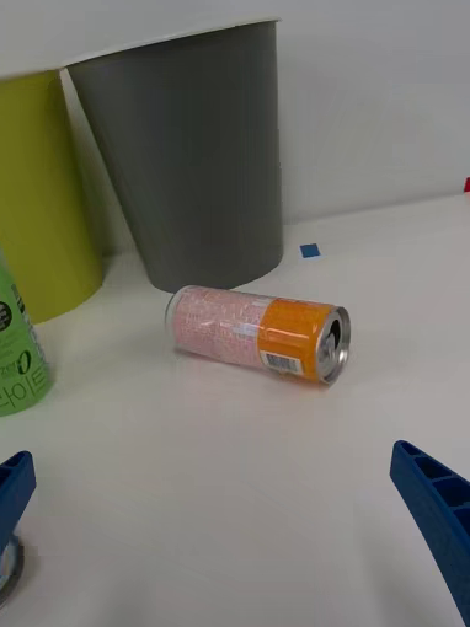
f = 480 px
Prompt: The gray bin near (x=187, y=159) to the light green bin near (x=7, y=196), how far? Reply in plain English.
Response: approx 16.8 centimetres

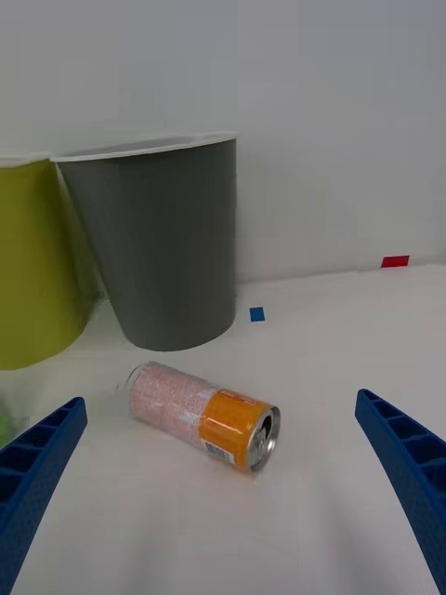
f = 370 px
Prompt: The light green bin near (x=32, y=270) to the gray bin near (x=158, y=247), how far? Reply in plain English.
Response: approx 15.3 centimetres

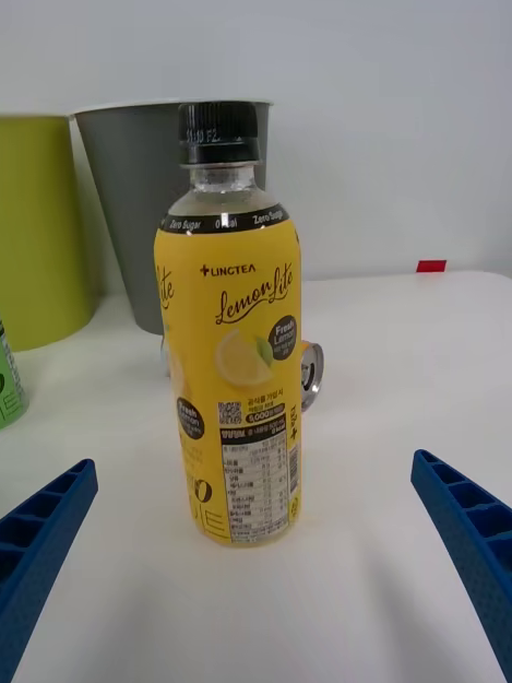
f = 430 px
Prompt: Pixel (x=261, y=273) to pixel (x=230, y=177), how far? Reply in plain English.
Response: approx 3.8 centimetres

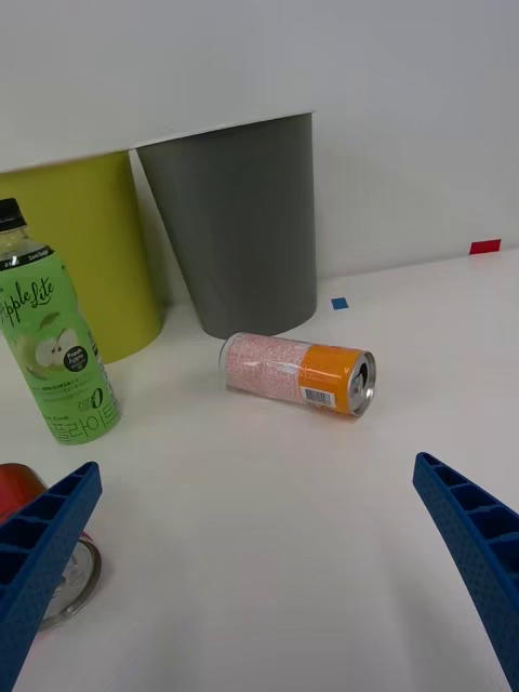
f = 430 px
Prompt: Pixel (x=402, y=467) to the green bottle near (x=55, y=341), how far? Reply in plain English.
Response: approx 27.8 centimetres

